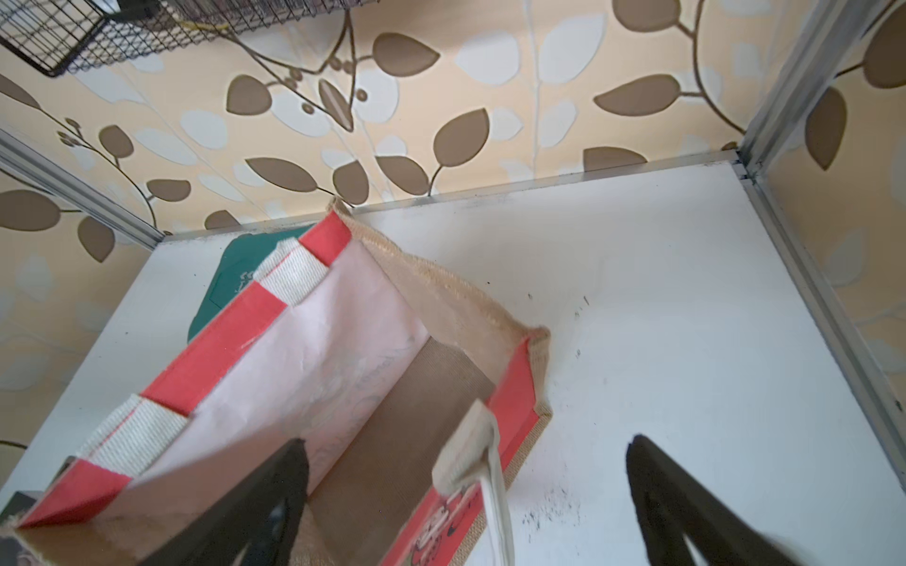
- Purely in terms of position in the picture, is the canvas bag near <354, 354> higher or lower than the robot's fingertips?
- higher
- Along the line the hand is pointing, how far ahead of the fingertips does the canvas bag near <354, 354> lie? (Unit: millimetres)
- 195 mm
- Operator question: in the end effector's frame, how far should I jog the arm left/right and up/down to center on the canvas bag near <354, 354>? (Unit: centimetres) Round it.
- 11 cm left; 12 cm down
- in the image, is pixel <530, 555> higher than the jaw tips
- no
